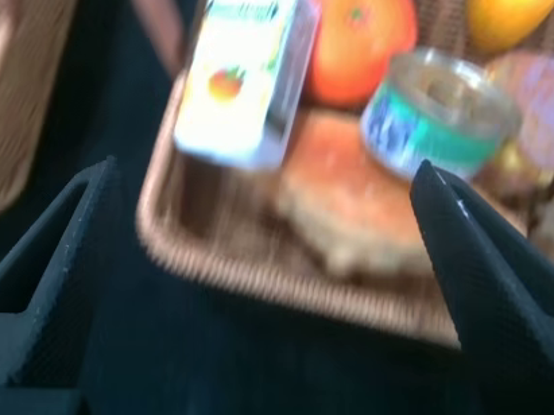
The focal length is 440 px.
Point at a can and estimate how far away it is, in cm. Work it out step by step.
Location: (441, 117)
Edge pixels: (379, 89), (497, 151)
Apparent size = sqrt((497 - 379)^2 + (151 - 89)^2) = 133 px
True size ≈ 5.9 cm
Distance from the camera = focal length * true size / apparent size = 440 * 5.9 / 133 = 19.5 cm
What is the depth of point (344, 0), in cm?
22.1
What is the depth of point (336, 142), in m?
0.22
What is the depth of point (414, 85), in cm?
19.7
